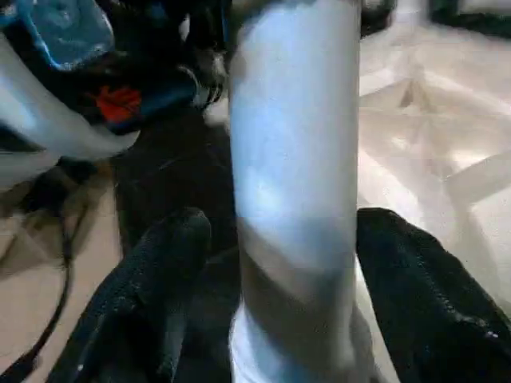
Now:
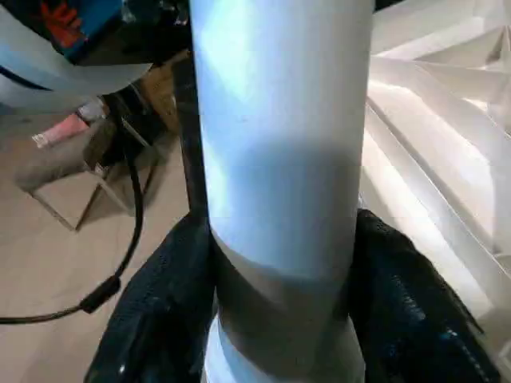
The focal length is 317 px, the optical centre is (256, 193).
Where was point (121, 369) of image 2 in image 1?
on the gripper
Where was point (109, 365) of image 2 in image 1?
on the gripper
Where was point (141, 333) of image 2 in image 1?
on the gripper
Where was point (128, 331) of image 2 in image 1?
on the gripper
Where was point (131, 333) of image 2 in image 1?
on the gripper
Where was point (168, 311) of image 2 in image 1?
on the gripper
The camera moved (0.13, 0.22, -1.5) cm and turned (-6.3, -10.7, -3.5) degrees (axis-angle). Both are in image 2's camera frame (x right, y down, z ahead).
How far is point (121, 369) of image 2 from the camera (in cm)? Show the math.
Match in image 1: it moves with the camera, so can't triangulate
Estimated depth ~ 5.4 cm
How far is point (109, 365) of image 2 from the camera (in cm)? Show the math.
Match in image 1: it moves with the camera, so can't triangulate
Estimated depth ~ 5.4 cm
